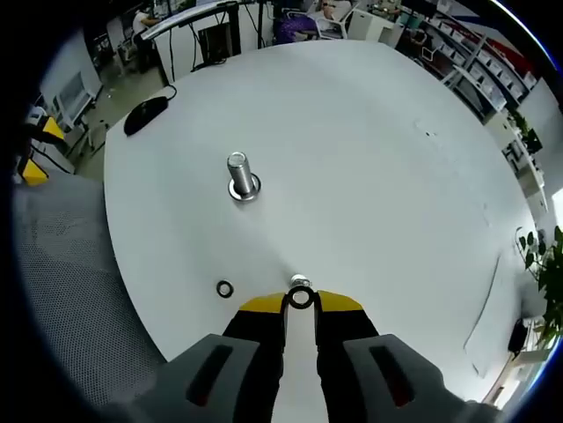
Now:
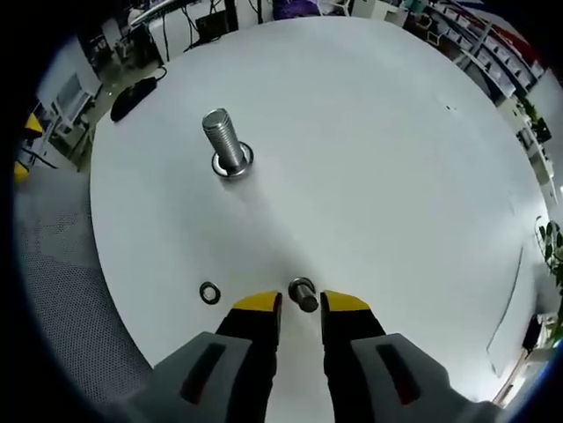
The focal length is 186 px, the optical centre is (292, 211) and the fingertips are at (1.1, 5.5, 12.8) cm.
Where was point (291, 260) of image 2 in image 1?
[293, 265]
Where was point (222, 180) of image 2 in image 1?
[234, 201]
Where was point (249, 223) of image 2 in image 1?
[257, 237]
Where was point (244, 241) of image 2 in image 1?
[254, 249]
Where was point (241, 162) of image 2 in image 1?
[251, 189]
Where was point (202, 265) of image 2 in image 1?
[218, 267]
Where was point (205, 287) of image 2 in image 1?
[221, 284]
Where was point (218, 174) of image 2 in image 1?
[232, 197]
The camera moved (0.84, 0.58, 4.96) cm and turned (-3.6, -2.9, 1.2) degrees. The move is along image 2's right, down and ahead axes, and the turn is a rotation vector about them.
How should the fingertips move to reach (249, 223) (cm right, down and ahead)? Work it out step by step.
In image 1: (257, 237)
Lens distortion: small
Without the rotation = (257, 237) rotated by (3.6, 2.9, -1.2) degrees = (267, 226)
Shift in x = 267 - 249 = 18 px
Pixels from centre = 267 - 292 = -25 px
Depth = (focal length * move right - pixels from centre * move ahead) / shift = (186 * 0.84 - (-25) * 4.96) / 18 = (156.24 - (-124)) / 18 = 280.24 / 18 = 15.6 cm
Right of the camera = (x - centre x) * depth / focal length = (249 - 292) * 15.6 / 186 = -3.6 cm
Down from the camera = (y - centre y) * depth / focal length = (223 - 211) * 15.6 / 186 = 1.0 cm
Offset = (right, down, depth) - fingertips = (-3.6, 1.0, 15.6) - (1.1, 5.5, 12.8) = (-4.7, -4.5, 2.8) cm
Between the fingers? no
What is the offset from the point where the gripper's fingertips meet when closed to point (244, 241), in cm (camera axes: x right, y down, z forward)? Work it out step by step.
In image 1: (254, 249)
Lens distortion: small
Without the rotation = (254, 249) rotated by (3.6, 2.9, -1.2) degrees = (265, 237)
Shift in x = 265 - 244 = 21 px
Pixels from centre = 265 - 292 = -27 px
Depth = (focal length * move right - pixels from centre * move ahead) / shift = (186 * 0.84 - (-27) * 4.96) / 21 = (156.24 - (-133.92)) / 21 = 290.16 / 21 = 13.8 cm
Right of the camera = (x - centre x) * depth / focal length = (244 - 292) * 13.8 / 186 = -3.6 cm
Down from the camera = (y - centre y) * depth / focal length = (241 - 211) * 13.8 / 186 = 2.2 cm
Offset = (right, down, depth) - fingertips = (-3.6, 2.2, 13.8) - (1.1, 5.5, 12.8) = (-4.7, -3.3, 1.0) cm
Between the fingers? no
